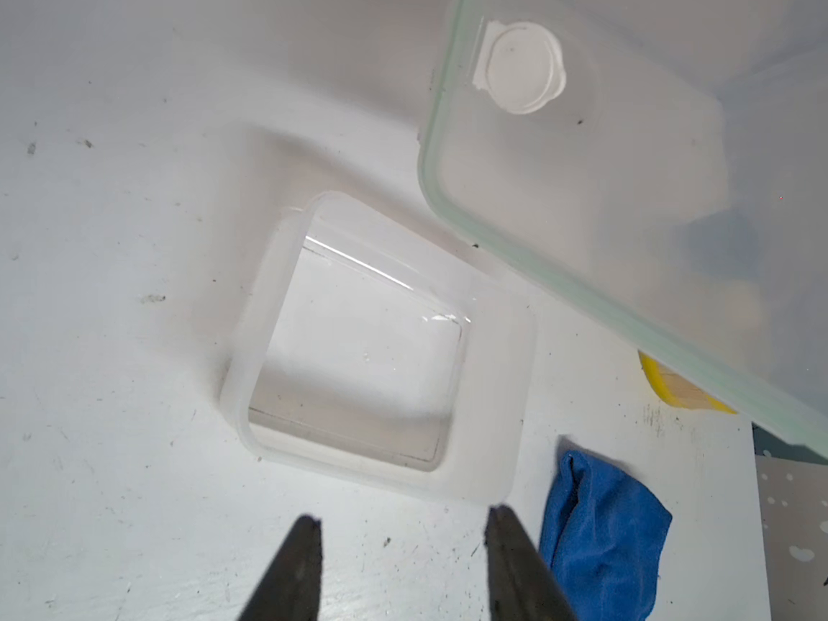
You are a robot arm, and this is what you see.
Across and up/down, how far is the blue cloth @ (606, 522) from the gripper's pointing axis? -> Move the gripper 0.187m right and 0.303m down.
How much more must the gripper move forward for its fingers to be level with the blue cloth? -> I'd say 0.223m.
